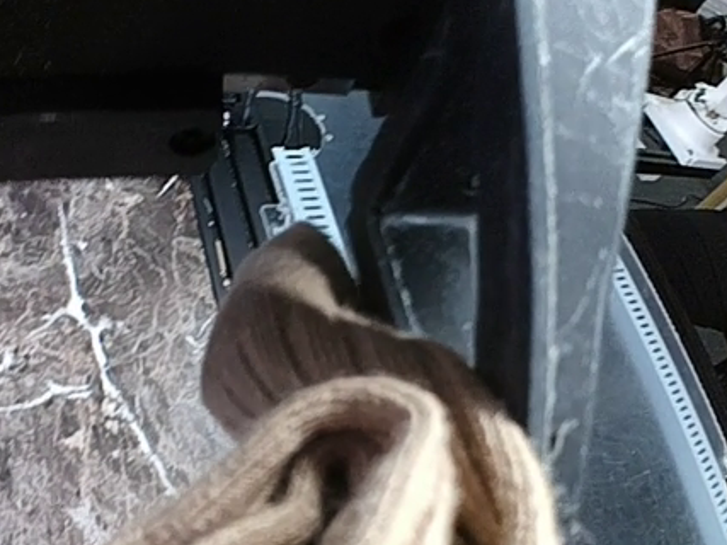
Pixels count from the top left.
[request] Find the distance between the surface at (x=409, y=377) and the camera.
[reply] 2.5 inches.
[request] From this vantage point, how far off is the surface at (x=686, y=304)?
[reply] 34.4 inches.
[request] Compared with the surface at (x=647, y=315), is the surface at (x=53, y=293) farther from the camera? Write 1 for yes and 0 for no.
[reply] 0
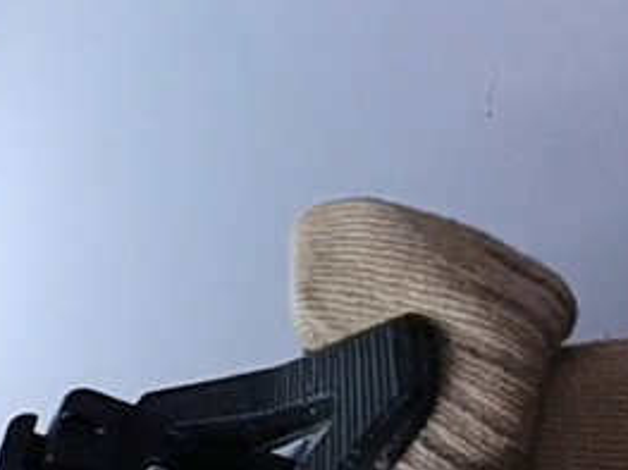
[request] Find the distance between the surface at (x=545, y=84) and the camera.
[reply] 22.1 inches.
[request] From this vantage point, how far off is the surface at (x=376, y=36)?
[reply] 22.1 inches.
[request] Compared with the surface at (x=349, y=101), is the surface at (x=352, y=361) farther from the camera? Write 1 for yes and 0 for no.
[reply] 0
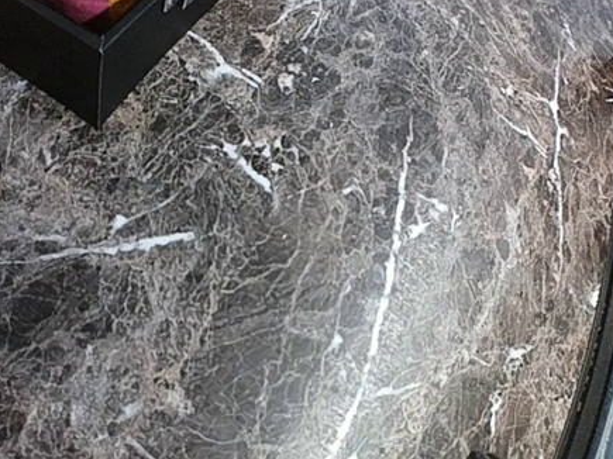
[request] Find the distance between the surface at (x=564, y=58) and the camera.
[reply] 18.7 inches.
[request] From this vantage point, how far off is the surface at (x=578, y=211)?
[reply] 15.9 inches.
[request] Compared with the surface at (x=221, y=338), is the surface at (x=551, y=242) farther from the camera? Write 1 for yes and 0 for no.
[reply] 1
